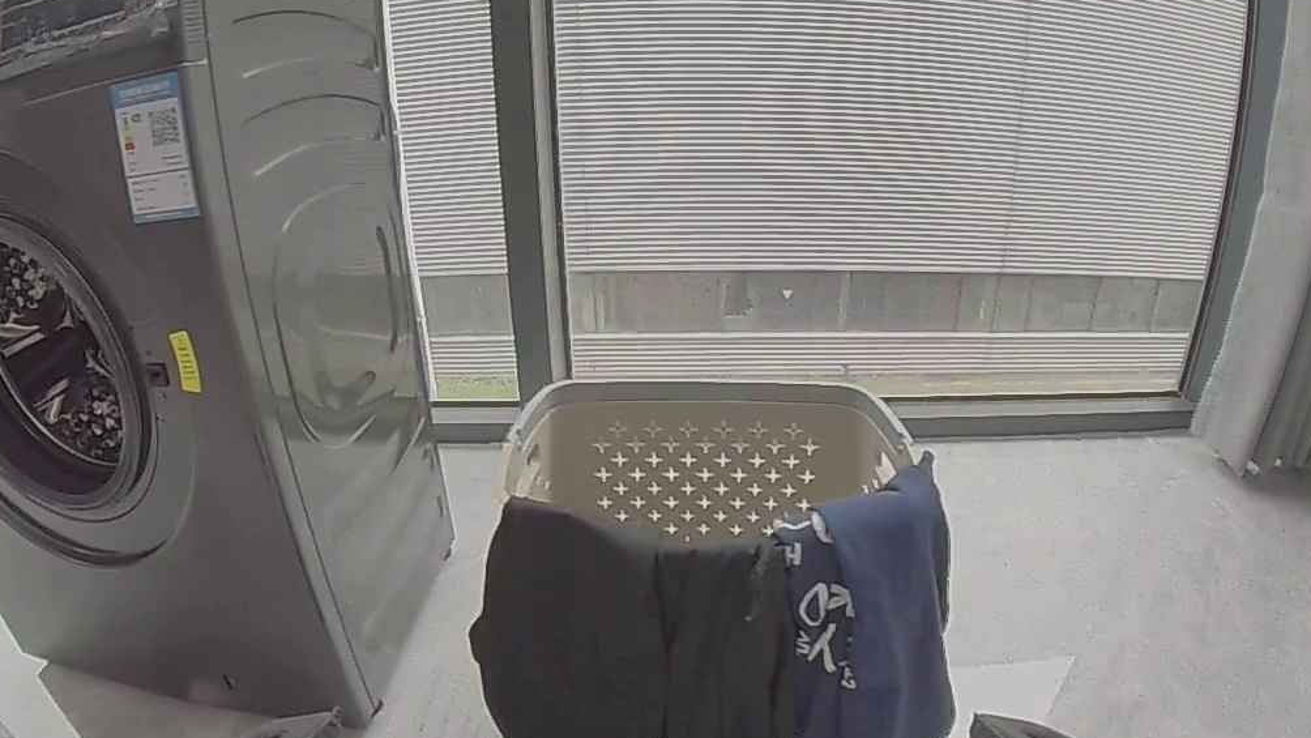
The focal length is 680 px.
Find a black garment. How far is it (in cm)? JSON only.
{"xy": [615, 643], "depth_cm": 53.8}
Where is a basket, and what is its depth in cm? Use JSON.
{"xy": [694, 461], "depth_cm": 78.5}
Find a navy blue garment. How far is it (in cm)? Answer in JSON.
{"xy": [867, 566], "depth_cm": 49.0}
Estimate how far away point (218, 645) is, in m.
0.65
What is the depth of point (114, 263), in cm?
47.6
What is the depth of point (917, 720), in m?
0.55
